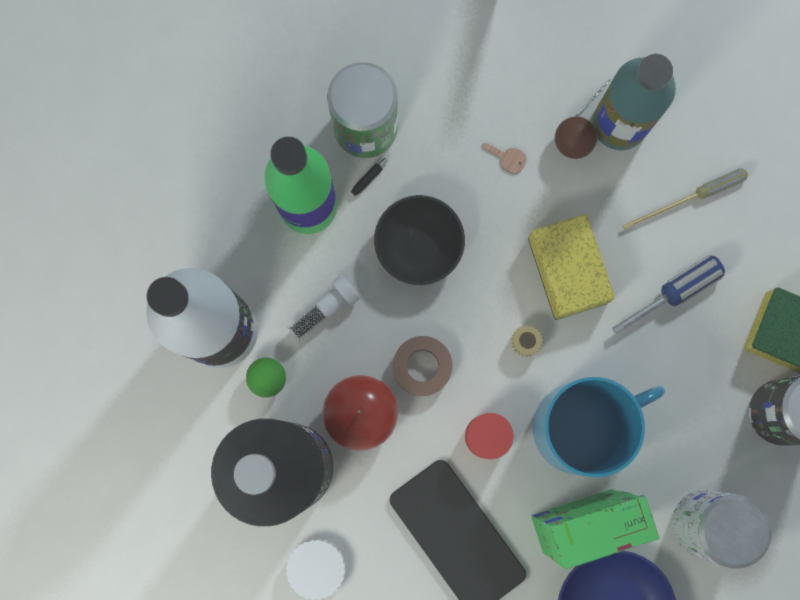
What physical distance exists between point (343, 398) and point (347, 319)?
0.104 m

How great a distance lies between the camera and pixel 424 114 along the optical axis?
1.312 m

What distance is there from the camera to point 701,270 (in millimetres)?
1266

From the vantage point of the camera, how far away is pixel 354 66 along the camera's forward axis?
3.911 feet

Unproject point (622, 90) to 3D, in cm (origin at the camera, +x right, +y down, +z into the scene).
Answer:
(20.4, -19.2, 116.9)

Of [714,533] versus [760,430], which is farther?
[760,430]

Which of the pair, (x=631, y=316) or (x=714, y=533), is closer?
(x=714, y=533)

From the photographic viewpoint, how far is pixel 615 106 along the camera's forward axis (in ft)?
3.911

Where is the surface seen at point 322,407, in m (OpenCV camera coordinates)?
(-0.078, 0.108, 1.277)

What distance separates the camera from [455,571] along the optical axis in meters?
1.251

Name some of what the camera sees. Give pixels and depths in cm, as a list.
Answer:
- box (595, 527): 109.0 cm
- ball (575, 137): 126.6 cm

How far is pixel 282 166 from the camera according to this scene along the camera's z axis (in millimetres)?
1070

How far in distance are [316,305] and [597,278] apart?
279 millimetres

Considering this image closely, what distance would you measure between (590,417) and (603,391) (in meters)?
0.031

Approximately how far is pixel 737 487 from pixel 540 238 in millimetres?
317

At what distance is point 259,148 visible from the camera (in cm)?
130.8

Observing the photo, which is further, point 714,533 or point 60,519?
point 60,519

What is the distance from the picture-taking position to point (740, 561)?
1140 mm
